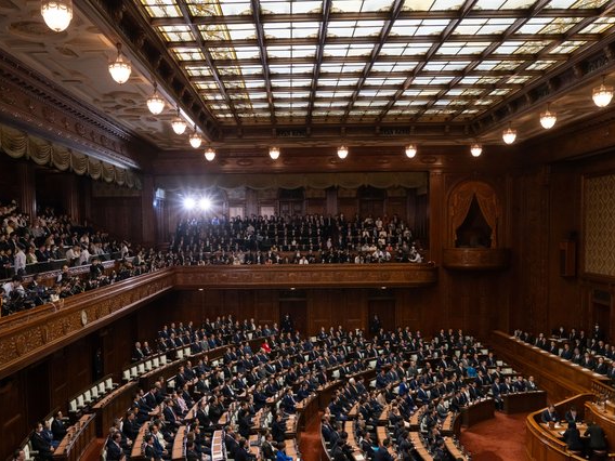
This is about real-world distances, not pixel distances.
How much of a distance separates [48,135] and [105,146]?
304 cm

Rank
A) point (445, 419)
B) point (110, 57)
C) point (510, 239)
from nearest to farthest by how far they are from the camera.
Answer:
point (110, 57), point (445, 419), point (510, 239)

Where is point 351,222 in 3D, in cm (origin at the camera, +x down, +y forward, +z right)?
(-34, 2121, 184)

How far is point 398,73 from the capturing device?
11.5 meters

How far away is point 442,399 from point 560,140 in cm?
924

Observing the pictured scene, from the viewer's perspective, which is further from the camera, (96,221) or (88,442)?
(96,221)

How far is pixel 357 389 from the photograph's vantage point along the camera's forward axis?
1269 centimetres

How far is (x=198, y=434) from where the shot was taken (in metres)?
9.33

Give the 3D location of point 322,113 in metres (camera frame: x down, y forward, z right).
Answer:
(-3.55, 15.39, 0.45)

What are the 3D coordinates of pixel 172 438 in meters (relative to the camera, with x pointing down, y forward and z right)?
(3.81, 9.39, -2.46)

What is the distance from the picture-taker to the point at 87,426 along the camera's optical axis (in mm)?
10082

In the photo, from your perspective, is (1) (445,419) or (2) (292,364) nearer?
(1) (445,419)

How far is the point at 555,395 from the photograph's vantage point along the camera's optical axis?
13.5 m

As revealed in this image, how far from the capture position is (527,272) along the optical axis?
1783 cm

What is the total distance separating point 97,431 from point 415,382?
7454mm

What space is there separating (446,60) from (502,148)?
915cm

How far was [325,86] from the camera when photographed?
12469 mm

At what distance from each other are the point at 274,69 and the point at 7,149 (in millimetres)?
5531

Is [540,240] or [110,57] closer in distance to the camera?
[110,57]

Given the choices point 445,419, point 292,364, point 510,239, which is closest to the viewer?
point 445,419

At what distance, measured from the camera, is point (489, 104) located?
47.9 ft

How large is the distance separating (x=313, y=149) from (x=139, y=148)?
19.8 feet

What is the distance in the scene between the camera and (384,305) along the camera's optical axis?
1969 centimetres
